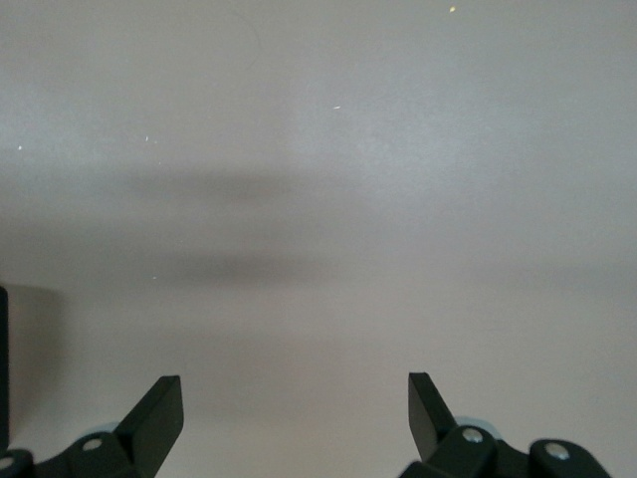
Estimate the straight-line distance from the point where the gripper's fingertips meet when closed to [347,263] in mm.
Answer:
271

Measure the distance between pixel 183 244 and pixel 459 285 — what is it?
12.28 inches

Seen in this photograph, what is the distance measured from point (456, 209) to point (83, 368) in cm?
47.3

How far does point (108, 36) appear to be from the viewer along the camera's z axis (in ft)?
1.27

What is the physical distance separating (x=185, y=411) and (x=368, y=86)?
16.98 inches

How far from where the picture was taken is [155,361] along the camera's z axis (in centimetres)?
45.5

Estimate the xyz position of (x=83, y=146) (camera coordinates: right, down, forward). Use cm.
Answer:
(-25.4, -10.0, 40.8)

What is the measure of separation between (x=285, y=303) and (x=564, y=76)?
379 millimetres

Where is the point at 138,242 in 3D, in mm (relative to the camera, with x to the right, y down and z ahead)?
(-203, 2, 427)

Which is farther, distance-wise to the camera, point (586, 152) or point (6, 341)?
point (6, 341)

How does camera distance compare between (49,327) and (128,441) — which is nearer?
(128,441)

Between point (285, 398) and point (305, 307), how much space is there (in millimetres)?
120

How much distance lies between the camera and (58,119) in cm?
40.3

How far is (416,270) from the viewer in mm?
430

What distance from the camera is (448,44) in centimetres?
38.5

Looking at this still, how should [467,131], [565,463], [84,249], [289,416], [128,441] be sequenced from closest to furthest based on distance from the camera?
[565,463]
[128,441]
[467,131]
[84,249]
[289,416]

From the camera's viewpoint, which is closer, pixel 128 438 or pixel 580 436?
pixel 128 438

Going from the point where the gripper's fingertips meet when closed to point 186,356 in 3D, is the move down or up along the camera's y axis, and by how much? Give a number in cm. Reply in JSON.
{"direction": "down", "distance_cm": 7.7}

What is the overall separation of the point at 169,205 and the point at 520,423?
0.49 metres

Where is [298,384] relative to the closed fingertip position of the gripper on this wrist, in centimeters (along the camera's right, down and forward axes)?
(-1.7, 11.3, 29.5)

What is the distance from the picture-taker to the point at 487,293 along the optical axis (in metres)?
0.43

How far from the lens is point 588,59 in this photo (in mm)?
386

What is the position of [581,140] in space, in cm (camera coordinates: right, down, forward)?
(27.4, -10.5, 40.1)

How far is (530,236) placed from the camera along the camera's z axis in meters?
0.42

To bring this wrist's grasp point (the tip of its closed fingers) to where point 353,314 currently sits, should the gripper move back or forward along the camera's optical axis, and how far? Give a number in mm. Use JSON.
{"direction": "forward", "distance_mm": 277}

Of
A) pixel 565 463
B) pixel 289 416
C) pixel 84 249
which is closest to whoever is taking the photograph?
pixel 565 463

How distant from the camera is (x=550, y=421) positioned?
0.47m
